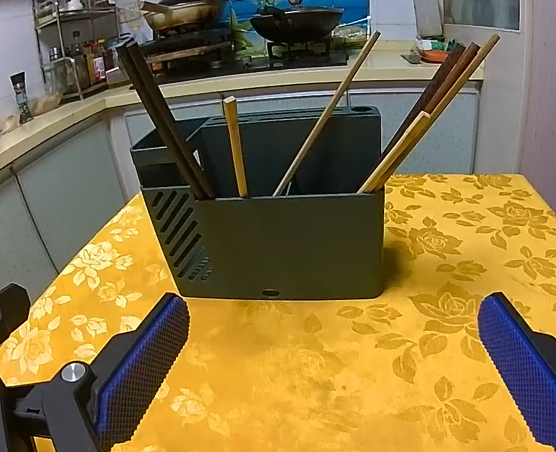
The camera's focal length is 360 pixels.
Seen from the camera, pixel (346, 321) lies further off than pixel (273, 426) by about 7.9cm.
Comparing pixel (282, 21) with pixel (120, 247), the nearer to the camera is pixel (120, 247).
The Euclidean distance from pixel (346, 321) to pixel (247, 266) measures 10.2cm.
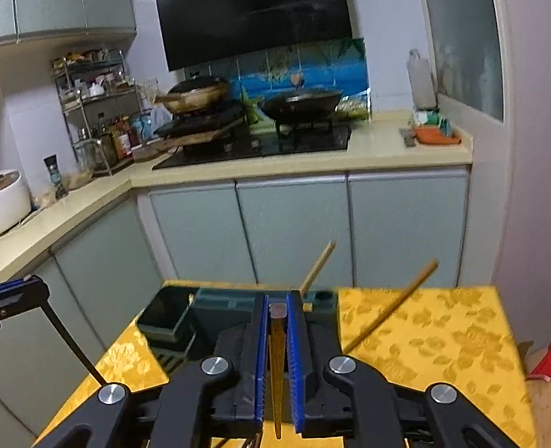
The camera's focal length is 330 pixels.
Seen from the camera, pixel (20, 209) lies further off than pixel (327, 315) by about 63.9cm.
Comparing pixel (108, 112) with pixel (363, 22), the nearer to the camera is pixel (363, 22).
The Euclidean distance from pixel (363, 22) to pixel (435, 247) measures 97.7cm.
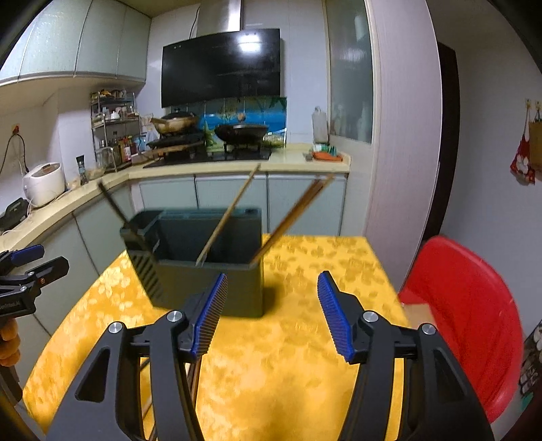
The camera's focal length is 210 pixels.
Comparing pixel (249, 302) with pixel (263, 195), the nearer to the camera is pixel (249, 302).
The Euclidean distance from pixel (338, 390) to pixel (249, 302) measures 18.3cm.
